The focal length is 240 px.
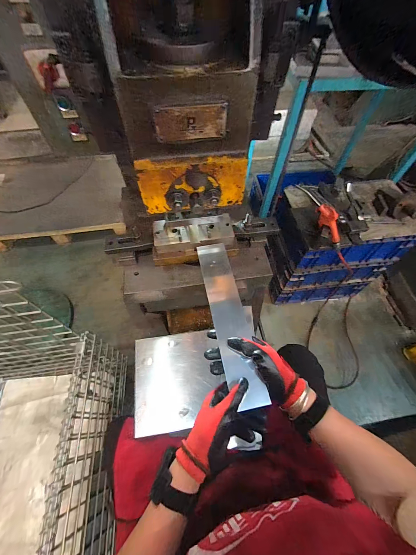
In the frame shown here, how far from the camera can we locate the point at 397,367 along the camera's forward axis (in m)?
1.076

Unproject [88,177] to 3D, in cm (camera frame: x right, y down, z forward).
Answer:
(-67.9, -56.4, 135.8)

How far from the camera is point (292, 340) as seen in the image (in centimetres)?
120.7

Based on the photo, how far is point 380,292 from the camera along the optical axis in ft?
4.203

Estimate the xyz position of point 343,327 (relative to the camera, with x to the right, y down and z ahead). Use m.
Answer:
(0.662, 0.242, 1.171)

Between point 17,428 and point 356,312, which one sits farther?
point 356,312

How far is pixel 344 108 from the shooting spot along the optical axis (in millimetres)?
2007

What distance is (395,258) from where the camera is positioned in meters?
1.011

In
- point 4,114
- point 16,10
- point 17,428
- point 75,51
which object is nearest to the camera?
point 75,51

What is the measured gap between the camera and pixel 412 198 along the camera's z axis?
0.842 m

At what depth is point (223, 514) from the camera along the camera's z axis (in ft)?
1.152

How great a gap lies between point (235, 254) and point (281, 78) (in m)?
0.347

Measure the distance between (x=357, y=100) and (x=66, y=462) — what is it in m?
2.784

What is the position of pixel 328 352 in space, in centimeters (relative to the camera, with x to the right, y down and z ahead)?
(56.9, 35.2, 113.0)

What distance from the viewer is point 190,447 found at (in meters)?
0.333

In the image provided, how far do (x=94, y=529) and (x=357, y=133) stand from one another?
6.080 ft

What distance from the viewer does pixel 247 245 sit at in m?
0.613

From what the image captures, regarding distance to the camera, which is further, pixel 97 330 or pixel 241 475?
pixel 97 330

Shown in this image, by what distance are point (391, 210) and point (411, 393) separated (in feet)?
2.533

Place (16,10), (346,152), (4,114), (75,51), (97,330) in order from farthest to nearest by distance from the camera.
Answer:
(4,114), (346,152), (97,330), (16,10), (75,51)

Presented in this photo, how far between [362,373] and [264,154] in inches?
58.07

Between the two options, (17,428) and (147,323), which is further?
(17,428)

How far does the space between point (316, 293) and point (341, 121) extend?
1.749 metres
